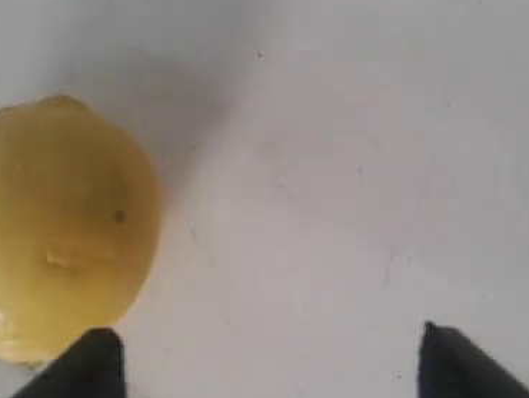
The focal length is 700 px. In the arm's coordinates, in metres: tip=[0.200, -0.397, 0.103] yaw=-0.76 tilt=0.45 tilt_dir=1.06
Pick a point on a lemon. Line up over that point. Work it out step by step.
Lemon: at (40, 204)
Spot straight below the gripper: (301, 324)
Gap right in the picture ≈ -0.052 m
Gap up in the picture ≈ 0.032 m
Picture right, in the arm's axes = (cos(yaw), sin(yaw)) = (cos(-0.76), sin(-0.76)) = (0.725, -0.689)
Picture up, in the arm's axes = (-sin(yaw), cos(yaw)) = (0.689, 0.725)
Move = gap right × picture right + gap up × picture up = -0.052 × (0.725, -0.689) + 0.032 × (0.689, 0.725) = (-0.016, 0.059) m
New position = tip + move = (0.200, -0.397) + (-0.016, 0.059) = (0.184, -0.338) m
Distance to move = √((-0.016)² + 0.059²) = 0.061 m
Already lined up (within 0.02 m)? 0.061 ≥ 0.02, so no
